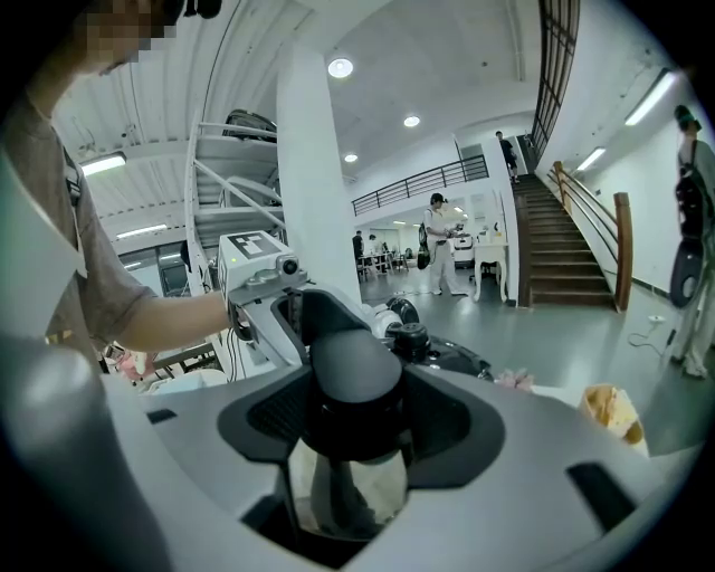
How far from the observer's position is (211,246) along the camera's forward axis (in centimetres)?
122.2

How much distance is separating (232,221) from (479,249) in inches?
102.46

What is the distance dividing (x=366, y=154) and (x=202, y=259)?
754.1cm

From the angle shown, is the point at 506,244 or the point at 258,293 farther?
the point at 506,244

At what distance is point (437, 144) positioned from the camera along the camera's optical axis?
4.867 metres

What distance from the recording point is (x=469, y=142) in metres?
4.429

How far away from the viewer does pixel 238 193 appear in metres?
0.653

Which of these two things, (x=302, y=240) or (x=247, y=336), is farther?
(x=302, y=240)

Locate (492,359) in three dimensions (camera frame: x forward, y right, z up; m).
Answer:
(1.017, 1.030, -0.588)

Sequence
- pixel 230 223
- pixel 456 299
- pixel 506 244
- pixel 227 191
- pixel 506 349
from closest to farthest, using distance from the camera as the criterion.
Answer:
pixel 227 191 < pixel 230 223 < pixel 506 349 < pixel 506 244 < pixel 456 299

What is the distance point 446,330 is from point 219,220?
80.35 inches

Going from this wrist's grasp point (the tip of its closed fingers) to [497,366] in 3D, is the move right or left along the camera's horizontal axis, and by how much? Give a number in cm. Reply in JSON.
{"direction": "right", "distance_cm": 101.5}

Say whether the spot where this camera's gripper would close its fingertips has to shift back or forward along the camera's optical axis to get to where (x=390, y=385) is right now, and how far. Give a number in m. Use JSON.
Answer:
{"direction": "back", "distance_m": 0.025}

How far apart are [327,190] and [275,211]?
31.3cm

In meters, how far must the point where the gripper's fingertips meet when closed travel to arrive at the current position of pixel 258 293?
0.115

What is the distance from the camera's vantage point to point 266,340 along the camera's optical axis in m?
0.119

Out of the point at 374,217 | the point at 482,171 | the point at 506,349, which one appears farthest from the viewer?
the point at 374,217

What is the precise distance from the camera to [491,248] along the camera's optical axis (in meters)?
1.831

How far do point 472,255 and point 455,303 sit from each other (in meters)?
3.228

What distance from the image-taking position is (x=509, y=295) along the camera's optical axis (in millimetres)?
1655

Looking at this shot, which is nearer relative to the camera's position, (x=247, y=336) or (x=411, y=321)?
(x=247, y=336)

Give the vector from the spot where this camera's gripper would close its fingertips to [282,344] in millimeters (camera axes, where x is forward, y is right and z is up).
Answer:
(9, -49, 6)

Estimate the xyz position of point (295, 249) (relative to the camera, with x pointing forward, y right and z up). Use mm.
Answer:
(773, -296, 157)

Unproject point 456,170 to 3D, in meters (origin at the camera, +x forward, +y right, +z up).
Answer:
(4.848, 3.539, 4.002)

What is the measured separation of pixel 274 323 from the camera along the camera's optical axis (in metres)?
0.132

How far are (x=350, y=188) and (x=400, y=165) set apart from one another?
2656 mm

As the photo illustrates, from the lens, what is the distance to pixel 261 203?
34.78 inches
